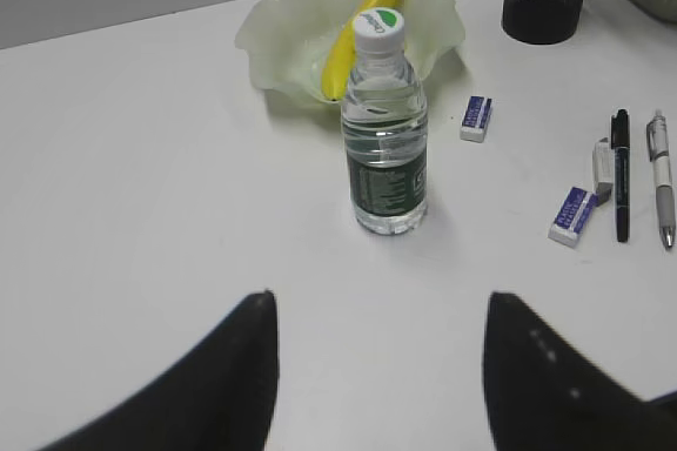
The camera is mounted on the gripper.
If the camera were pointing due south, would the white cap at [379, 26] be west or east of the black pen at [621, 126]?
East
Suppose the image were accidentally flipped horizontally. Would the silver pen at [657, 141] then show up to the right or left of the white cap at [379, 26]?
Left
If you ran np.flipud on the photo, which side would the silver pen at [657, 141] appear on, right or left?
Right
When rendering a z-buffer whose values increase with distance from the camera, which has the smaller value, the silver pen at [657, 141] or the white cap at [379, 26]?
The white cap
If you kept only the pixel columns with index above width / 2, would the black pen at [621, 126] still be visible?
Yes
